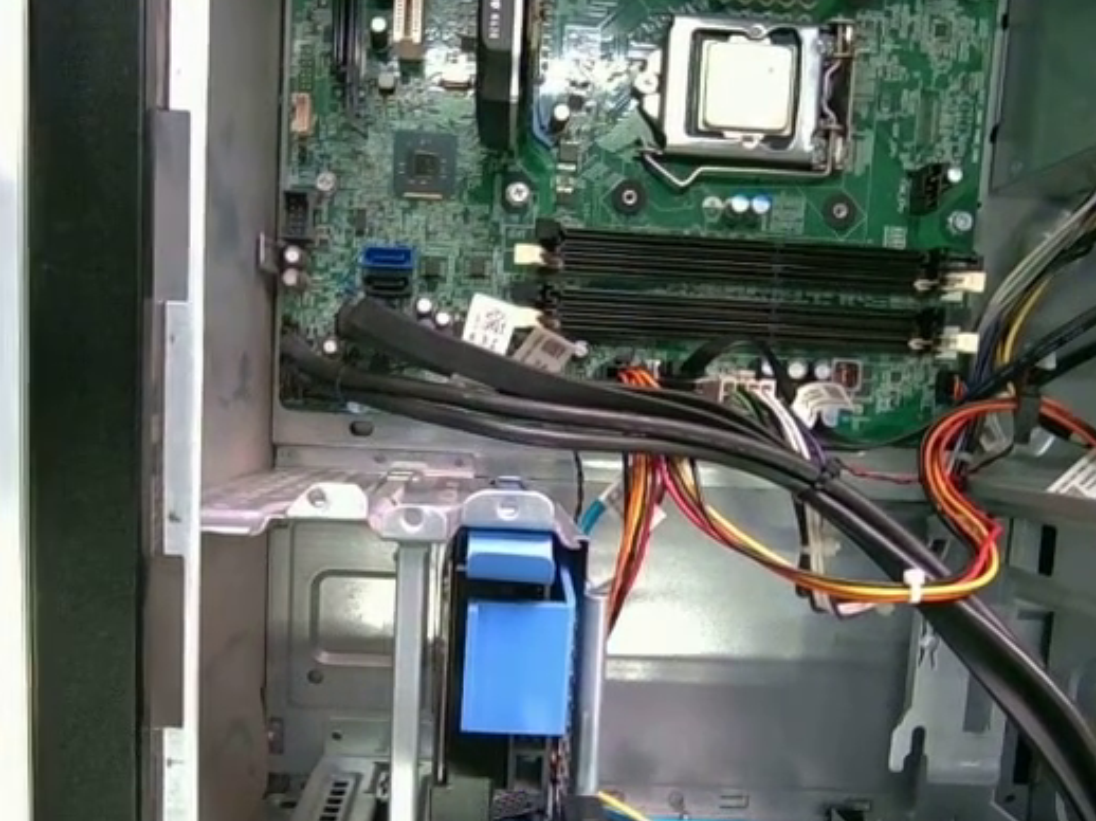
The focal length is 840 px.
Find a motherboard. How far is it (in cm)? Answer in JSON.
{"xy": [705, 176], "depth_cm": 29.2}
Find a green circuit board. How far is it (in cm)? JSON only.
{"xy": [923, 41], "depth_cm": 29.1}
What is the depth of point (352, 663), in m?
0.320
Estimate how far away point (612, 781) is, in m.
0.331
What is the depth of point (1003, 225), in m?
0.308
